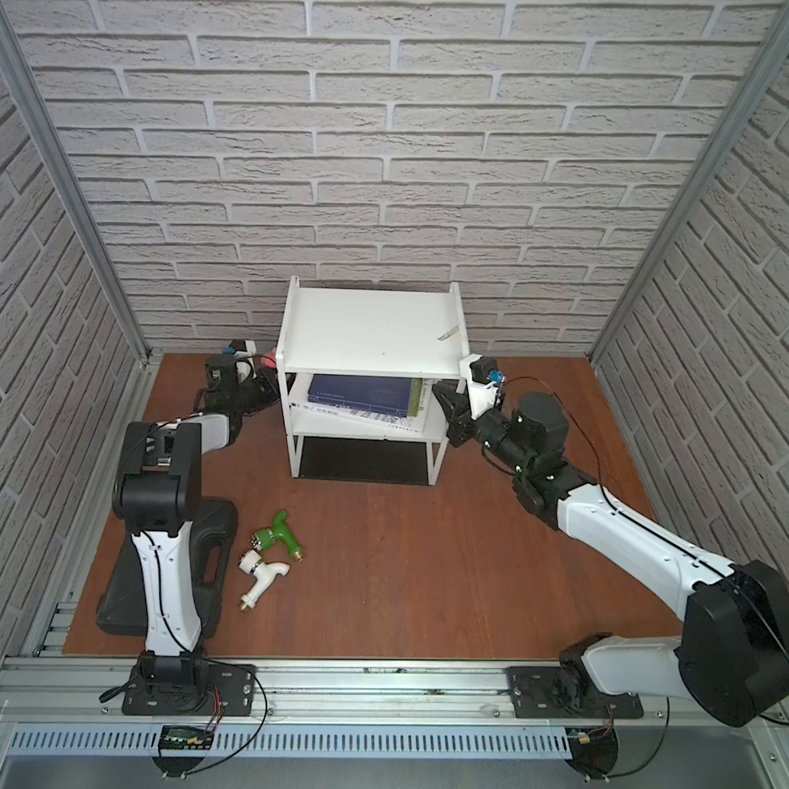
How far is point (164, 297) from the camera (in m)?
1.131
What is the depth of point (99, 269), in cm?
103.5
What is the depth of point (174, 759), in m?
0.715
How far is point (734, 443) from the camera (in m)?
0.823
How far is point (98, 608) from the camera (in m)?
0.781
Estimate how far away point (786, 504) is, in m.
0.722
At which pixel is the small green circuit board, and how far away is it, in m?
(171, 736), 0.735 m
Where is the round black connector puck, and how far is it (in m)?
(594, 752), 0.712 m
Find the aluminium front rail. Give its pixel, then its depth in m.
(377, 695), 0.767 m
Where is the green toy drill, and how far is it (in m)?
(263, 539), 0.884 m
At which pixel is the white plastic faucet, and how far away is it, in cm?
(263, 573), 85.8 cm
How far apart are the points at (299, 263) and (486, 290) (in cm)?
44.1
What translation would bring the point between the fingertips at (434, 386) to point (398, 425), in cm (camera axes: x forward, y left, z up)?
6.1, 5.4, -6.7
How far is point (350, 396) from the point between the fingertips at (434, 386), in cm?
16.0
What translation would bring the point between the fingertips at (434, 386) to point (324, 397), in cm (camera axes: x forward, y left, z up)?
7.5, 18.9, -1.7
